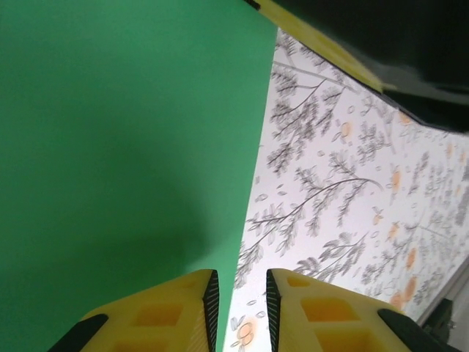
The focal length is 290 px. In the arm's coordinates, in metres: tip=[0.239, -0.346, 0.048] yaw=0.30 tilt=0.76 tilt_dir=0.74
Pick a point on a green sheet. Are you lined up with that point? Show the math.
Green sheet: at (133, 100)
Spot straight below the gripper: (190, 250)
Error right in the picture ≈ -0.020 m
Error up in the picture ≈ 0.060 m
Picture right, in the arm's axes = (cos(yaw), sin(yaw)) = (cos(0.30), sin(0.30)) = (0.955, 0.296)
Picture up, in the arm's axes = (-sin(yaw), cos(yaw)) = (-0.296, 0.955)
Move = error right × picture right + error up × picture up = -0.020 × (0.955, 0.296) + 0.060 × (-0.296, 0.955) = (-0.037, 0.051) m
Goal = tip + move = (0.239, -0.346) + (-0.037, 0.051) = (0.202, -0.295) m
Distance to move = √((-0.037)² + 0.051²) = 0.063 m
Lined up (within 0.02 m)? 0.063 ≥ 0.02, so no
